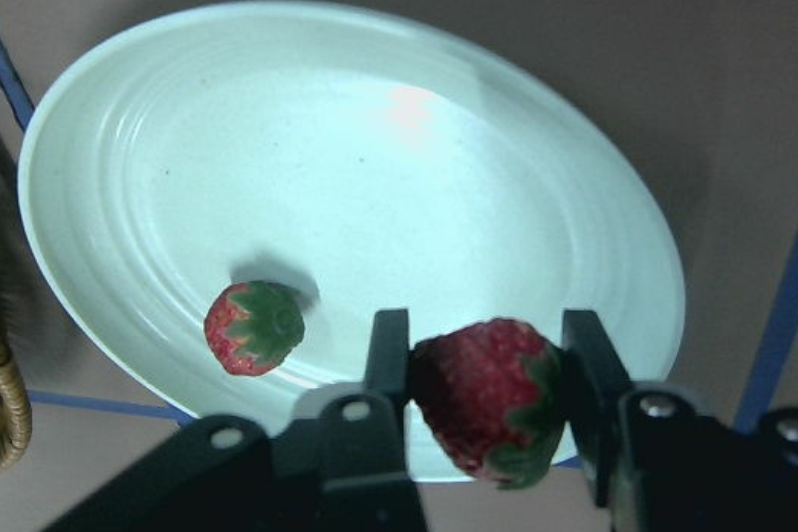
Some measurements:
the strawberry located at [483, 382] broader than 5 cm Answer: no
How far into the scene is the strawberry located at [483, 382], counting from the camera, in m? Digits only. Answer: 0.131
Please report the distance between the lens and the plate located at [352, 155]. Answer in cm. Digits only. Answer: 20.4
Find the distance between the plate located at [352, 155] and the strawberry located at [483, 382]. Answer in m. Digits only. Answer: 0.091
